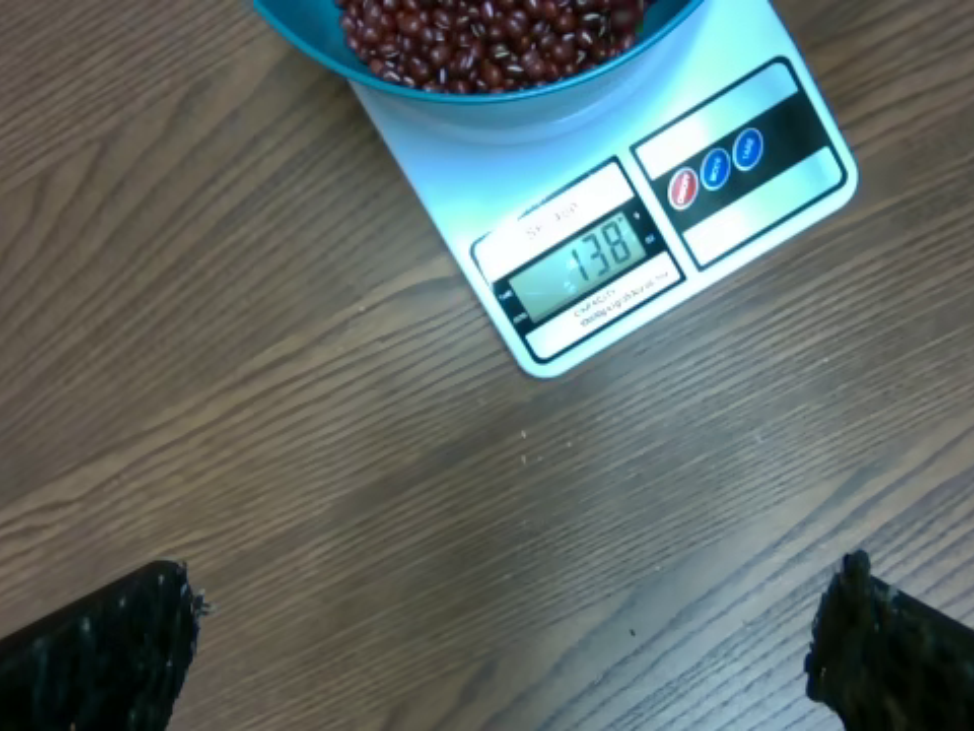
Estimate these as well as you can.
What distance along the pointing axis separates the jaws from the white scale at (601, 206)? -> 18.7 centimeters
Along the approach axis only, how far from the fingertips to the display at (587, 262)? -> 18.0 centimeters
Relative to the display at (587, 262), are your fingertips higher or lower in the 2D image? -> Lower
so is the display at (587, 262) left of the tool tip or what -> No
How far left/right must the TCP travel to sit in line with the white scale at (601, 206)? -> 3.3 centimeters right
